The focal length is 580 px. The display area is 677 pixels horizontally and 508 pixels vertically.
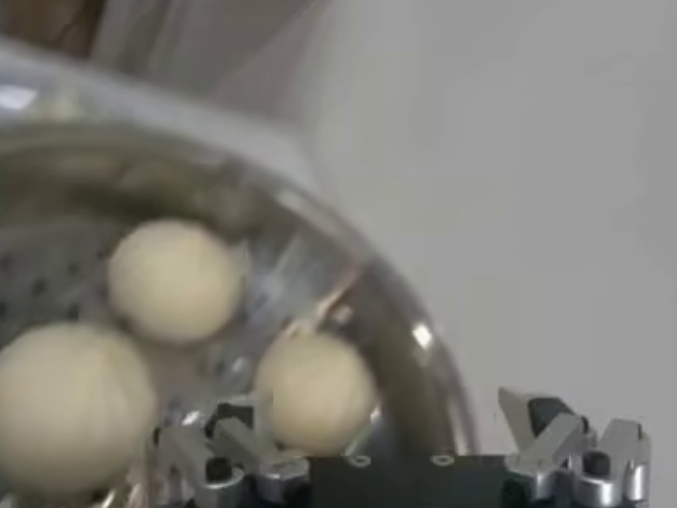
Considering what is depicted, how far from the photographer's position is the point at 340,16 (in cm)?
88.4

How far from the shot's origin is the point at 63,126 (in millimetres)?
307

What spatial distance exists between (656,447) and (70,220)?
0.458 meters

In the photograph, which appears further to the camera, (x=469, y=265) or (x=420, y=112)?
(x=420, y=112)

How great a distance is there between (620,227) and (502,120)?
0.598 feet

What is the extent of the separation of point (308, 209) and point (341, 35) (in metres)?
0.577

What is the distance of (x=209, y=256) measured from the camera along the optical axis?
0.333 metres

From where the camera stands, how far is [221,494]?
0.141 metres

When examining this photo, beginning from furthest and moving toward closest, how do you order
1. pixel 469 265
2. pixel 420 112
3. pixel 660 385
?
pixel 420 112, pixel 469 265, pixel 660 385

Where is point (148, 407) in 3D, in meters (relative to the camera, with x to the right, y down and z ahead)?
(-0.087, 0.071, 0.266)

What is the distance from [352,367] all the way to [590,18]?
0.417 metres

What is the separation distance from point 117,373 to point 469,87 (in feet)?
1.716

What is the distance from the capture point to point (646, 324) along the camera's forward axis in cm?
45.9

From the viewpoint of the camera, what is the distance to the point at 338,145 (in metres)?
0.849

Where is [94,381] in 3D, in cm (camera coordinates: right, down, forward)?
(-10.5, 5.5, 24.9)

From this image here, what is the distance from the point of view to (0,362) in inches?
9.82

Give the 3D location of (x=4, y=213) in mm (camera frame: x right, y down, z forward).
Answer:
(-182, -22, 319)

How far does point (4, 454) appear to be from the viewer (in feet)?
0.778

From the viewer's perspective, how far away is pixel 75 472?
0.242 metres

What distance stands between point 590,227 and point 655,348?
12.1cm

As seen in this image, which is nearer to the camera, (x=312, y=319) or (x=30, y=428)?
(x=30, y=428)

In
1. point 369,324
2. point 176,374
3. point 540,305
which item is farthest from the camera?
point 540,305

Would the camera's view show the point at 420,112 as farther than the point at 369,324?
Yes
